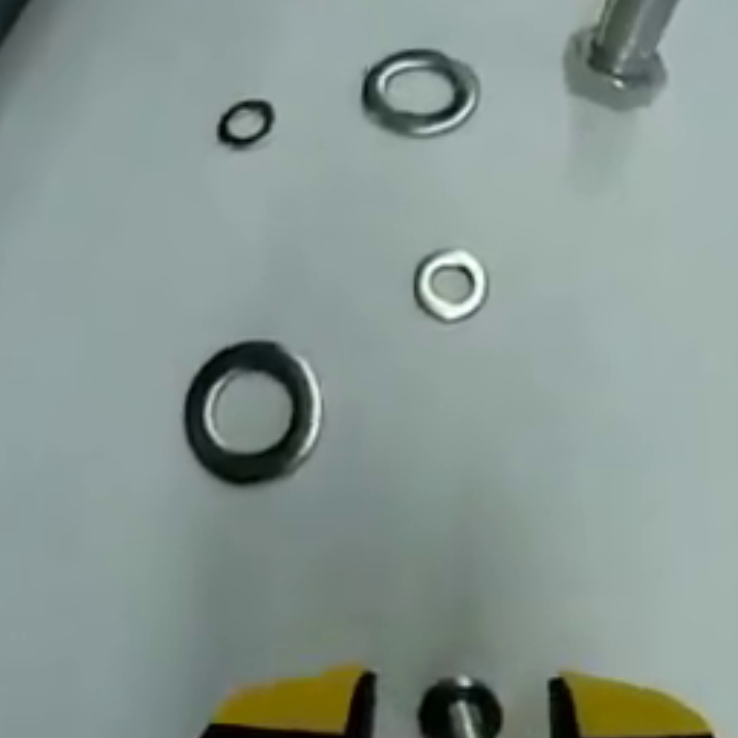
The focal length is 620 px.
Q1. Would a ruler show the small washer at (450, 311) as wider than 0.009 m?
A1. yes

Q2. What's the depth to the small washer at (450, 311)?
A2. ~0.157 m

